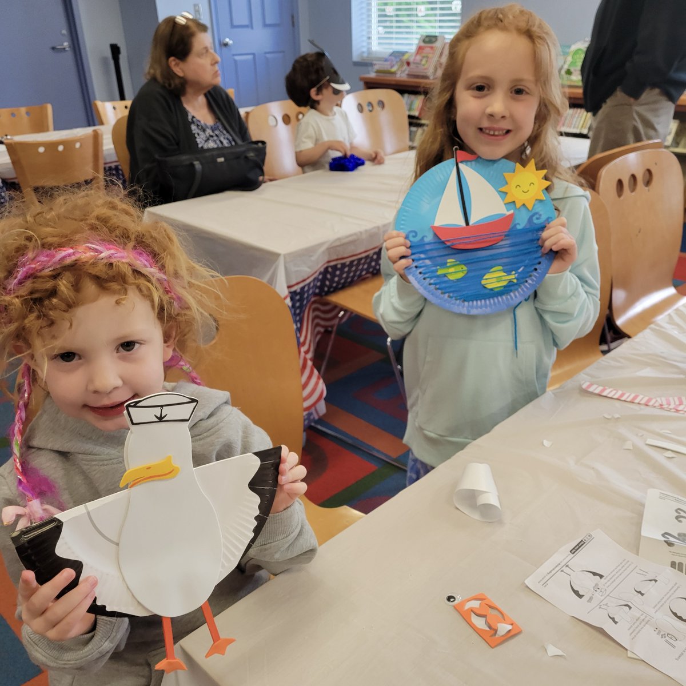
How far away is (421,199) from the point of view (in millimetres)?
1002

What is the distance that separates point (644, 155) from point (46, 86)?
526cm

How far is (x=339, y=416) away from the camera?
2279 mm

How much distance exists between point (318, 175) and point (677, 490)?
202 centimetres

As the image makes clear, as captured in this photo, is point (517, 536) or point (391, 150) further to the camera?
point (391, 150)

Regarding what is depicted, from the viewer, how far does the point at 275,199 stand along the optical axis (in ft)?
7.02

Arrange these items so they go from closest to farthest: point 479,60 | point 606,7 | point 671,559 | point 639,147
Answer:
point 671,559, point 479,60, point 639,147, point 606,7

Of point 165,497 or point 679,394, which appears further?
point 679,394

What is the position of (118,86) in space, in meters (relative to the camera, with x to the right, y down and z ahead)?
(-2.15, -2.46, 5.68)

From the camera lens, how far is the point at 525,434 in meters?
0.92

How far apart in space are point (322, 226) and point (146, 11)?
15.3 feet

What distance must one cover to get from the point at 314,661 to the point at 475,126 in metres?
0.85

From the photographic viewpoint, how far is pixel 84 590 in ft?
1.72

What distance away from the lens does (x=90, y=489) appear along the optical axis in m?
0.74

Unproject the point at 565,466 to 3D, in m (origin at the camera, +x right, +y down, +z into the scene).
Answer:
(0.32, 0.17, 0.84)

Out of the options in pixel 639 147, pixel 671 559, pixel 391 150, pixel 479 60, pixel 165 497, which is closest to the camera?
pixel 165 497

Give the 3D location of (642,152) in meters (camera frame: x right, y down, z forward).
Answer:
(0.90, -0.57, 1.78)

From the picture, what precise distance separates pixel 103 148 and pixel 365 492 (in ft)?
7.49

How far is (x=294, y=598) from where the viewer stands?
2.15 ft

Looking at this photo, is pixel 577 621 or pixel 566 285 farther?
pixel 566 285

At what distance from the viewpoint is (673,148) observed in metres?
4.12

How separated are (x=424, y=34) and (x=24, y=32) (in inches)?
139

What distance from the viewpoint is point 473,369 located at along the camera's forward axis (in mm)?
1122
